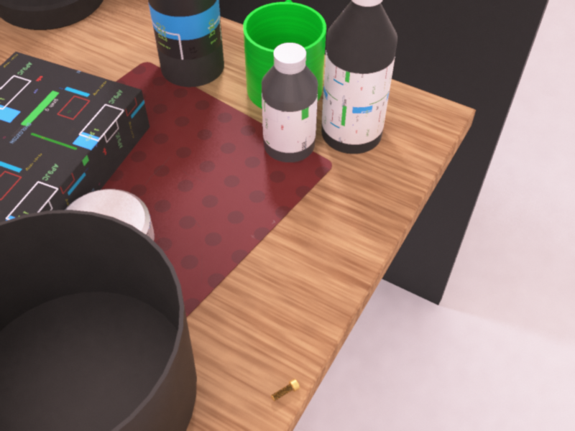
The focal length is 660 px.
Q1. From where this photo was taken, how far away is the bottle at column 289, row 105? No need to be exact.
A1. 64 cm

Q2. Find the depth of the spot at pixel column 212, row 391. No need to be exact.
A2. 55 cm

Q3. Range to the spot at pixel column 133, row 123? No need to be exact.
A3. 70 cm

